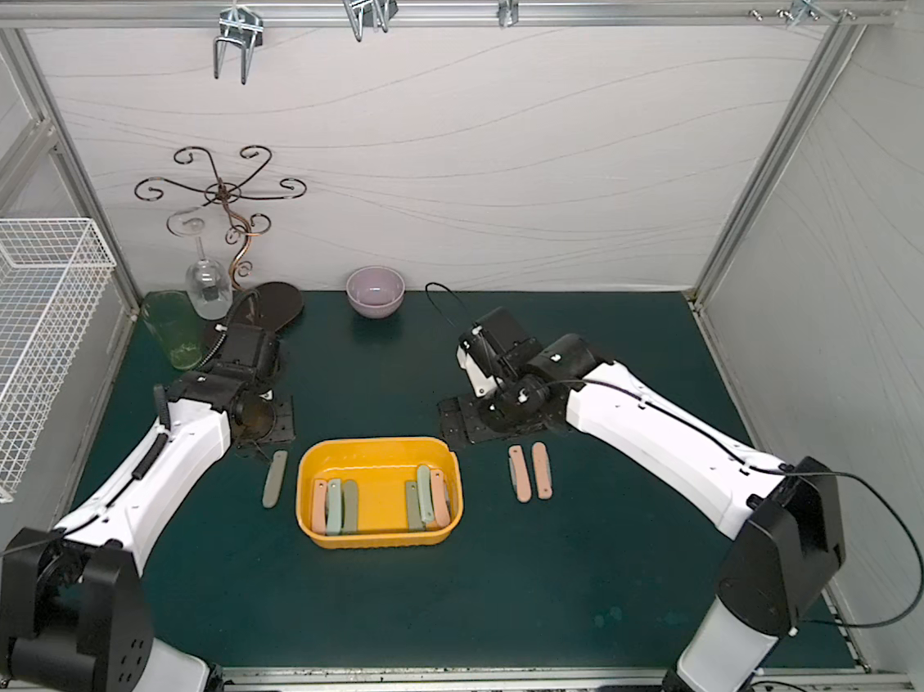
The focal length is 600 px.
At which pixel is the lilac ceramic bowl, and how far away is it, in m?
(372, 293), 1.207 m
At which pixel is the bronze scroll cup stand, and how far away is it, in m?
(262, 307), 1.194 m
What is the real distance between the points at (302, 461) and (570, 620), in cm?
44.7
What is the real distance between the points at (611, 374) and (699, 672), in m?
0.343
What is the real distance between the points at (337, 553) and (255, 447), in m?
0.232
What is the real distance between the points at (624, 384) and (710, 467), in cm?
10.4
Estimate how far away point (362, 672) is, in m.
0.815
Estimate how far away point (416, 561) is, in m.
0.895
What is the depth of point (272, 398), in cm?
79.2
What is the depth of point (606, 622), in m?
0.834
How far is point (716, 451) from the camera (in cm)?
50.2
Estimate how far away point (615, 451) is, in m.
0.570
